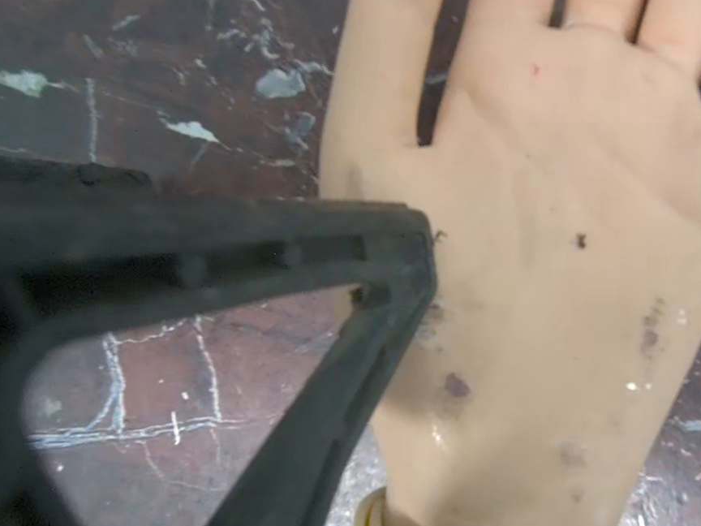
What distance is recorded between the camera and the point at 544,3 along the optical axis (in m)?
0.110

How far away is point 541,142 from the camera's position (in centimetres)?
10.3

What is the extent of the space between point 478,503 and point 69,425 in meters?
0.137

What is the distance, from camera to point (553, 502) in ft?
0.320

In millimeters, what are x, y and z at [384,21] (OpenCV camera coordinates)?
(8, -43, 111)

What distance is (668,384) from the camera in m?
0.097

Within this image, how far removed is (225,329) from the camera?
16.6 cm

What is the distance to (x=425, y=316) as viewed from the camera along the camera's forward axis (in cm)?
10.3

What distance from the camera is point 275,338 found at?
162 millimetres

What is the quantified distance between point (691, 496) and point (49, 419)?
7.43 inches

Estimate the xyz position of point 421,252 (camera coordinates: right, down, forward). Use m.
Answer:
(0.013, -0.001, 0.094)

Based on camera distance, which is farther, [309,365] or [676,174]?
[309,365]

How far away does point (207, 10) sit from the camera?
16.2cm

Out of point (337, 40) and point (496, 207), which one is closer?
point (496, 207)

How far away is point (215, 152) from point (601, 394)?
11.8 centimetres

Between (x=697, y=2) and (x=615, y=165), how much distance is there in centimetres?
3.6

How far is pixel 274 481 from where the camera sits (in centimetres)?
7.4

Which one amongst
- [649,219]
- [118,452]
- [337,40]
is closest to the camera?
[649,219]

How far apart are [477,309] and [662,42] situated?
6.3cm

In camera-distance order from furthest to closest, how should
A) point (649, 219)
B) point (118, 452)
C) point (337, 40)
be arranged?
point (118, 452) → point (337, 40) → point (649, 219)

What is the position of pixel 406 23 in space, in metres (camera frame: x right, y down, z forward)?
(0.012, -0.043, 0.111)

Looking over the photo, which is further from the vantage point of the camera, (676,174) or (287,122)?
(287,122)

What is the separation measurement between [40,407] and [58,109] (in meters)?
0.082
